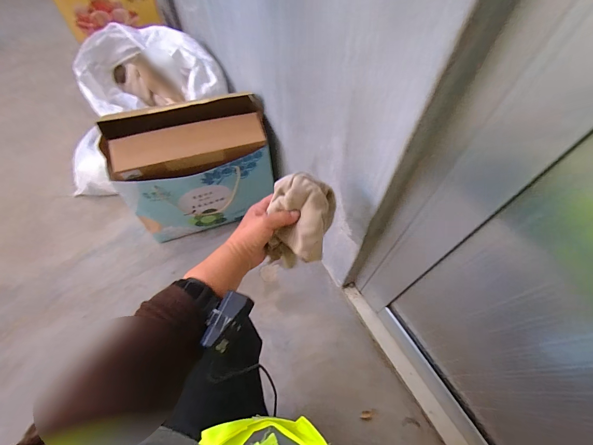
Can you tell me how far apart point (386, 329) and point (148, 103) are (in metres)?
1.074

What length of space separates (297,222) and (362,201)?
145 millimetres

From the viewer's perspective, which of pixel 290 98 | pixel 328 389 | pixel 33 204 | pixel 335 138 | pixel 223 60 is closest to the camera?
pixel 335 138

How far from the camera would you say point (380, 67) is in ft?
1.091

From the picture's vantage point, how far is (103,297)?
0.823 m

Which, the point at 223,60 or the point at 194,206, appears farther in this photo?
the point at 223,60

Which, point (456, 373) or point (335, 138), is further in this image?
point (456, 373)

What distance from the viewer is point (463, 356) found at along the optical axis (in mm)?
635

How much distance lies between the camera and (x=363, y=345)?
774 millimetres

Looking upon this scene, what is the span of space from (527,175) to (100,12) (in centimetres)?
141.3

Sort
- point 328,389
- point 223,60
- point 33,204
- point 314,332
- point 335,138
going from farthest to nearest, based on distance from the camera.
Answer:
point 33,204
point 223,60
point 314,332
point 328,389
point 335,138

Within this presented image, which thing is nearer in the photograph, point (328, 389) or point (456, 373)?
point (456, 373)

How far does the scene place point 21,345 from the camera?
80.3cm

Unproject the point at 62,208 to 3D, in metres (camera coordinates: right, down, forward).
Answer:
(-0.823, -0.048, 1.018)

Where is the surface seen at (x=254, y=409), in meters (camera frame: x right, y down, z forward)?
(-0.067, 0.296, 0.459)

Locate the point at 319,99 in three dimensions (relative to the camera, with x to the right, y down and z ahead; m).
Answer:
(0.038, -0.208, 0.489)

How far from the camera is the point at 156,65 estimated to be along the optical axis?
97.2cm

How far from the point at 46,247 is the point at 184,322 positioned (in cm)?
94.2

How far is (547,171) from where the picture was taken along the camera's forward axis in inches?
10.99

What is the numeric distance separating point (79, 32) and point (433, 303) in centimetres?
154.6

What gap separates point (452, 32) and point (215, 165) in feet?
2.001

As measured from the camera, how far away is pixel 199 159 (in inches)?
28.27

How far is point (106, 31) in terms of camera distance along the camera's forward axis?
994mm
